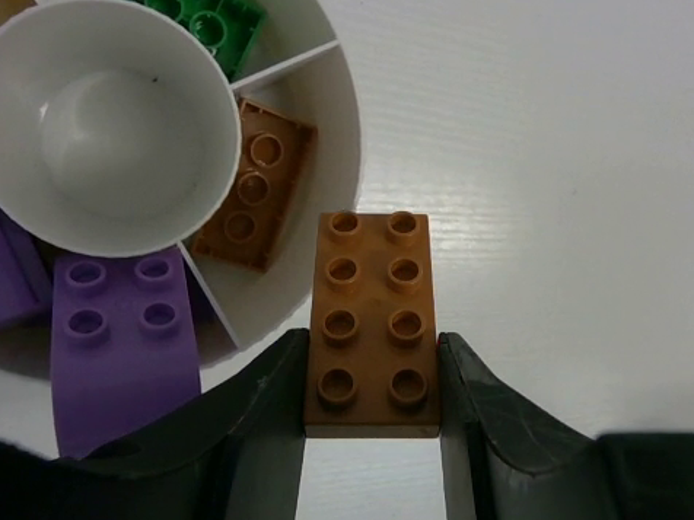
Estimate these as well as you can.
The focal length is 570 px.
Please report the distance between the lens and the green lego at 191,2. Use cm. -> 21.5 centimeters
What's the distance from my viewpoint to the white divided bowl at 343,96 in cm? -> 19.3 centimeters
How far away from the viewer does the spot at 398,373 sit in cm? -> 12.8 centimeters
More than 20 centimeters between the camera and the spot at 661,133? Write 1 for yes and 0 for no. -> 1
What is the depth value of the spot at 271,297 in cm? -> 20.8 centimeters
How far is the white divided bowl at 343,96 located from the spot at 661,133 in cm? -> 25.1 centimeters
